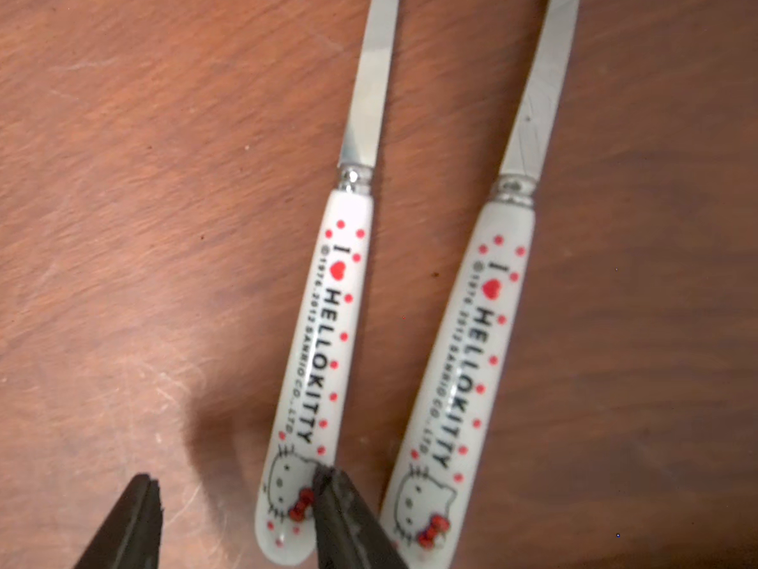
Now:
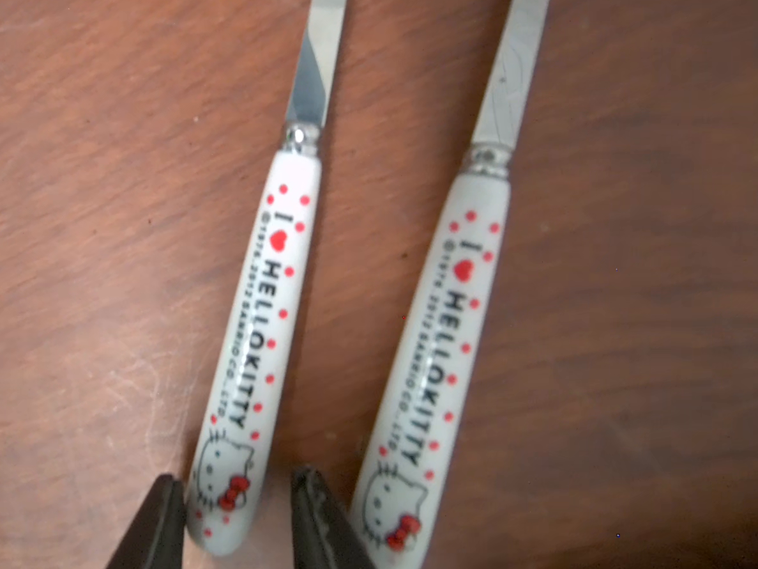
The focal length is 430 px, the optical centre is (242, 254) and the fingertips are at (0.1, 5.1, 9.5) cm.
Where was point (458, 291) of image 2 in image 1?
[486, 308]
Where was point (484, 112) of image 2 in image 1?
[511, 147]
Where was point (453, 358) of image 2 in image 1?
[481, 369]
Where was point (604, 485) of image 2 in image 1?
[627, 498]
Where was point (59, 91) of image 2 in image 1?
[126, 120]
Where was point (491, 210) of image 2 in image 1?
[517, 235]
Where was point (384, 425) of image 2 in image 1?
[416, 430]
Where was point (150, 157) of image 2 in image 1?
[205, 180]
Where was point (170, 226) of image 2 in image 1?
[221, 241]
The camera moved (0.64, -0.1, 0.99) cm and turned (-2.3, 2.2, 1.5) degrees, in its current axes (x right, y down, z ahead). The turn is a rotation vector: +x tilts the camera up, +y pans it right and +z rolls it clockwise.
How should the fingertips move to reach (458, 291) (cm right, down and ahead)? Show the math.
Same point in image 1: (486, 308)
Lens distortion: small
Without the rotation = (486, 308) rotated by (2.3, -2.2, -1.5) degrees = (465, 284)
Parallax in x = 465 - 458 = 7 px, too small to triangulate
Estimated depth: about 8.0 cm
Right of the camera = (x - centre x) * depth / focal length = (458 - 242) * 8.0 / 430 = 4.0 cm
Down from the camera = (y - centre y) * depth / focal length = (291 - 254) * 8.0 / 430 = 0.7 cm
Offset = (right, down, depth) - fingertips = (4.0, 0.7, 8.0) - (0.1, 5.1, 9.5) = (3.9, -4.4, -1.5) cm
Would the fingertips close on that exact spot? no
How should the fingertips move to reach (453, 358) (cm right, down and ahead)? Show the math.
Same point in image 1: (481, 369)
Lens distortion: small, but non-square pixels can throw off triangulation
Estimated depth: about 8.0 cm
Right of the camera = (x - centre x) * depth / focal length = (453 - 242) * 8.0 / 430 = 3.9 cm
Down from the camera = (y - centre y) * depth / focal length = (358 - 254) * 8.0 / 430 = 1.9 cm
Offset = (right, down, depth) - fingertips = (3.9, 1.9, 8.0) - (0.1, 5.1, 9.5) = (3.8, -3.2, -1.5) cm
Would the fingertips close on that exact spot? no
